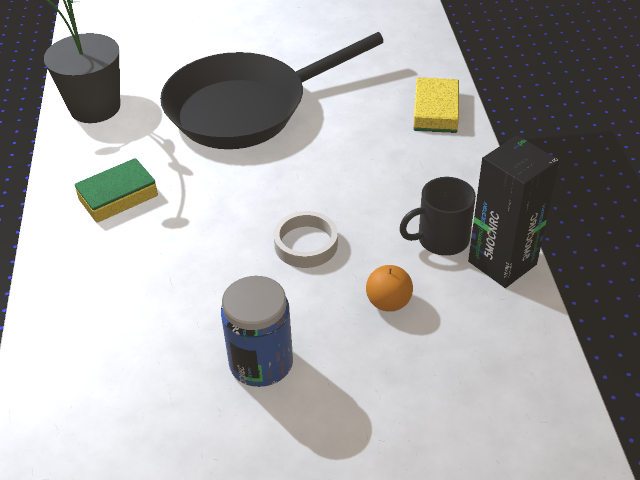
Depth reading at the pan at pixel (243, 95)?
157 cm
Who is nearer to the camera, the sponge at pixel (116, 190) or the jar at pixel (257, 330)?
the jar
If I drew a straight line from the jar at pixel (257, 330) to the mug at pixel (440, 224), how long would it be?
33 cm
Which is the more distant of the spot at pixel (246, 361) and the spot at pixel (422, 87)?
the spot at pixel (422, 87)
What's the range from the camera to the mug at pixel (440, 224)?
125 cm
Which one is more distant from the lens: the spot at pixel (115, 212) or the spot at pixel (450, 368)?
the spot at pixel (115, 212)
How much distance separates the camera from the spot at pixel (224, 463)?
106 cm
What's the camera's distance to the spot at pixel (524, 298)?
123 cm
